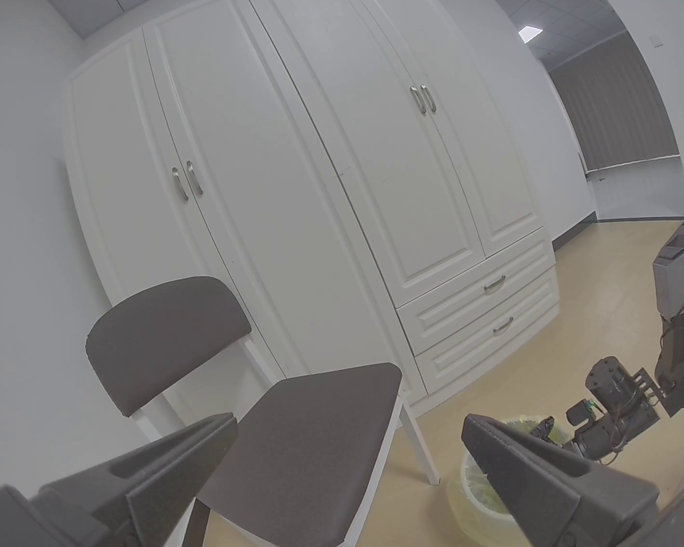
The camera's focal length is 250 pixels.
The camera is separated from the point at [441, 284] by 79.8 centimetres.
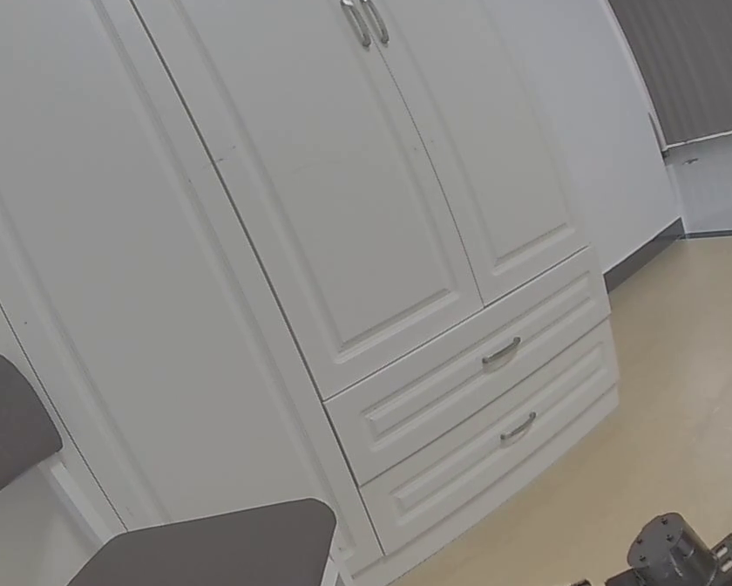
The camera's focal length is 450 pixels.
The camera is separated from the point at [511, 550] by 84.2 centimetres.
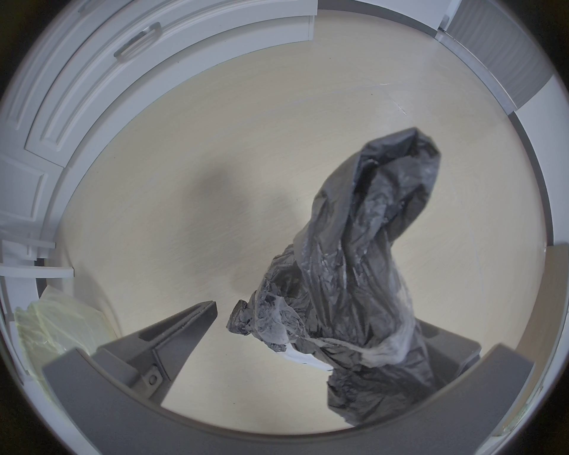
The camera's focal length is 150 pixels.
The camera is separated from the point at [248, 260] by 18.0 centimetres.
